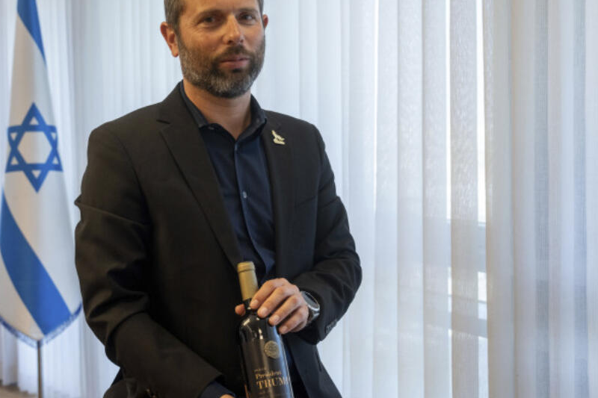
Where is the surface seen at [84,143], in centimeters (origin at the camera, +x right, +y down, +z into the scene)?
(-121, -31, 424)

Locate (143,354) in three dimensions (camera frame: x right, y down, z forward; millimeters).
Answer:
(-297, 296, 1432)

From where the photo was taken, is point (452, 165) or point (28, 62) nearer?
point (452, 165)

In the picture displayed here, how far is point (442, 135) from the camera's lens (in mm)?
2295

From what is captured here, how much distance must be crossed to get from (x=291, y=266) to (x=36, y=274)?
2.58m

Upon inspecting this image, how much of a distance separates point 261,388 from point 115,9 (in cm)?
313

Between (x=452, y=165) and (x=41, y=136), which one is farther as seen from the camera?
(x=41, y=136)

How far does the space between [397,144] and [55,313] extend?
7.38 feet

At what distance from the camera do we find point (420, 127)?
2397 mm

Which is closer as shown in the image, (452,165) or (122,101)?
(452,165)

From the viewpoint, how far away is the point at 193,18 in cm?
158

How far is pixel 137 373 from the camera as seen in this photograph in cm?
145

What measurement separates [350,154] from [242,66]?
3.56ft

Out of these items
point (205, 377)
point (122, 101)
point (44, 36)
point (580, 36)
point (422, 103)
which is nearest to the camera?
point (205, 377)

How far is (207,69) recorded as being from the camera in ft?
5.24

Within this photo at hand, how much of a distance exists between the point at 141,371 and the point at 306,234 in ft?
1.61

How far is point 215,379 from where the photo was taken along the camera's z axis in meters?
1.44

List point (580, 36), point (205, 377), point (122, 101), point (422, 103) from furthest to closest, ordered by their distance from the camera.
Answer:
1. point (122, 101)
2. point (422, 103)
3. point (580, 36)
4. point (205, 377)

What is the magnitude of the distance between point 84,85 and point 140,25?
0.63 meters

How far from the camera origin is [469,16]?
2186 millimetres

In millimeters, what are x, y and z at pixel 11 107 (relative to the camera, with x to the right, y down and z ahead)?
(-1512, -480, 3956)

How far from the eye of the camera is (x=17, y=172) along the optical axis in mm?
3901

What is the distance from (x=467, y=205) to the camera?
223cm
